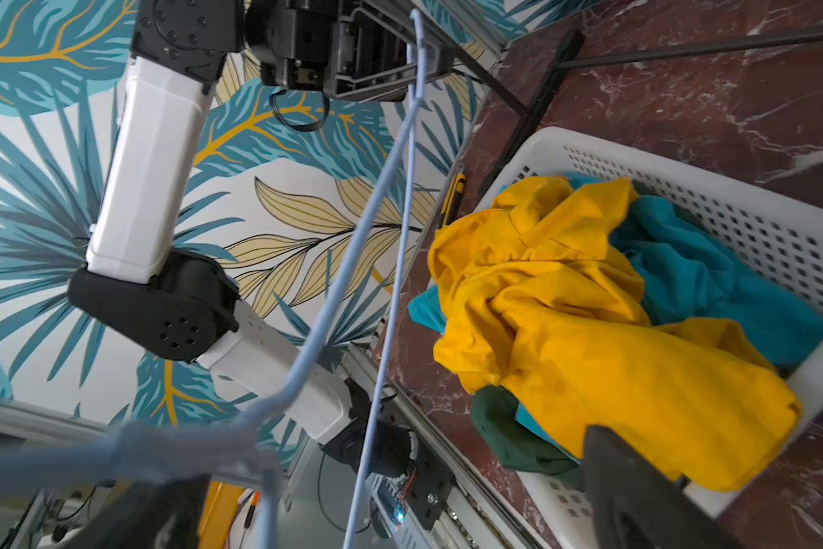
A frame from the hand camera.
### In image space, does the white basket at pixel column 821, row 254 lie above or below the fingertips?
Above

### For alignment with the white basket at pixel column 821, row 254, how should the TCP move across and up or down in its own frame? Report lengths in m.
Right by 0.273 m, down by 0.041 m

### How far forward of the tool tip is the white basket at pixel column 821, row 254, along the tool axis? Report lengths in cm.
15.7 cm

